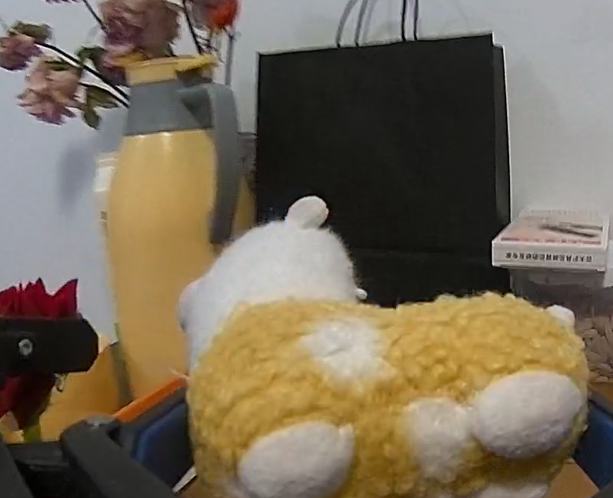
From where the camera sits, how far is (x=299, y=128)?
0.567 metres

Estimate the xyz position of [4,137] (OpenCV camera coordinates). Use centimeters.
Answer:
(-56.3, -20.2, 93.9)

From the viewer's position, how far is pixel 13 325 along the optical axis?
0.125 m

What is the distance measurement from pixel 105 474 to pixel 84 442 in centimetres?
1.2

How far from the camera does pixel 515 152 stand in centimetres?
57.3

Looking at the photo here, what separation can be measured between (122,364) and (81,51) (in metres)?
0.364

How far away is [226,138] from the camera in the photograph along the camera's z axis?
0.424 m

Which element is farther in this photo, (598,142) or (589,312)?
(598,142)

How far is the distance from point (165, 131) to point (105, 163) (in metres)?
0.192

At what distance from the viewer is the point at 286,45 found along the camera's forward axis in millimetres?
659

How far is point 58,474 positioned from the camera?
8.3cm

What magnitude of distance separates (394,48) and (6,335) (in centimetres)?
46.0

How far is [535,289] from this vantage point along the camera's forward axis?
47.4 centimetres

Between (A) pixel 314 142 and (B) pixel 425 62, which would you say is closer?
(B) pixel 425 62

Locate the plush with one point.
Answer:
(380, 383)

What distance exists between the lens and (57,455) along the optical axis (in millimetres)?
85

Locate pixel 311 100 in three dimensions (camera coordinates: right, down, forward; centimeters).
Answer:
(0.3, -14.7, 55.6)

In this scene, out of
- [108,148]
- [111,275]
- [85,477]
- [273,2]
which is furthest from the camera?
[108,148]
